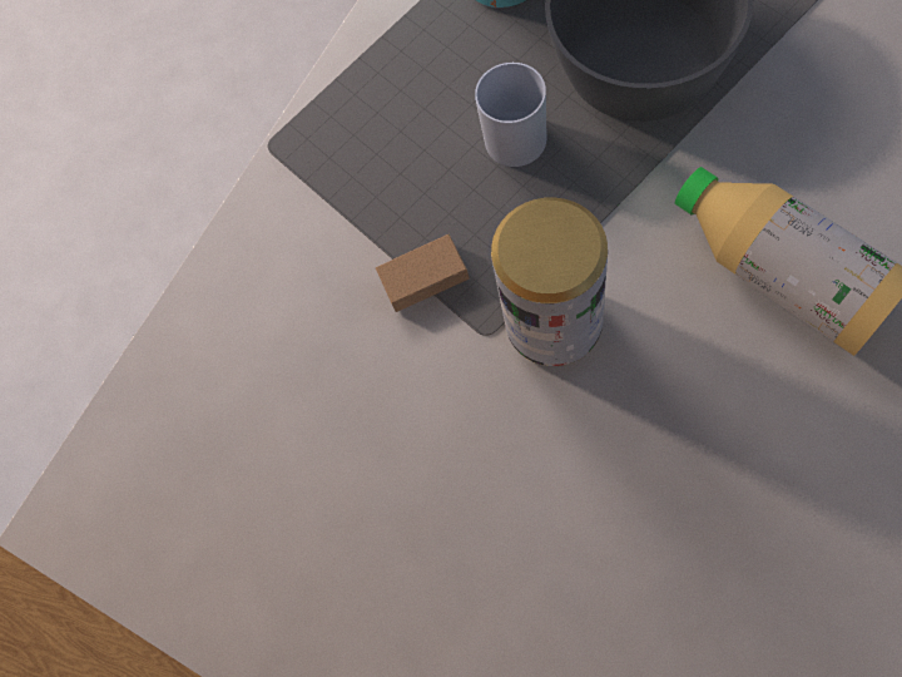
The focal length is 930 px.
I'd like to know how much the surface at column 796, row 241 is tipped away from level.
about 12 degrees
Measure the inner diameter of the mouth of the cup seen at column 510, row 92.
about 1.8 in
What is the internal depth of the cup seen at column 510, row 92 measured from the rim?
about 2.2 in
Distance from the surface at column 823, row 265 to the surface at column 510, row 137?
about 8.8 in
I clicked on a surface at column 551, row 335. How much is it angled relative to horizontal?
about 90 degrees
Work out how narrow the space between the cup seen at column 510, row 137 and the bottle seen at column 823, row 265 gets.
about 4.2 in
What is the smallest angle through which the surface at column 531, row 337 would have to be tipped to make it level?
about 90 degrees
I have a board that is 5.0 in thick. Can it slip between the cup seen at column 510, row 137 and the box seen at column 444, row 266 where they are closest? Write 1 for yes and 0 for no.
0
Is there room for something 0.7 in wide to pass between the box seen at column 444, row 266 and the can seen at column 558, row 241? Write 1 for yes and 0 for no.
1
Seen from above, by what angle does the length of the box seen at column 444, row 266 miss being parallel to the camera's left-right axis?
about 24 degrees
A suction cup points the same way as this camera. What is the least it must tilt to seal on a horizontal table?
about 21 degrees
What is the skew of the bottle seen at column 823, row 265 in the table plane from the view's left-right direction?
about 42 degrees
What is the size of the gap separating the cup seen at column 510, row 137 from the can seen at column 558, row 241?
about 3.6 in
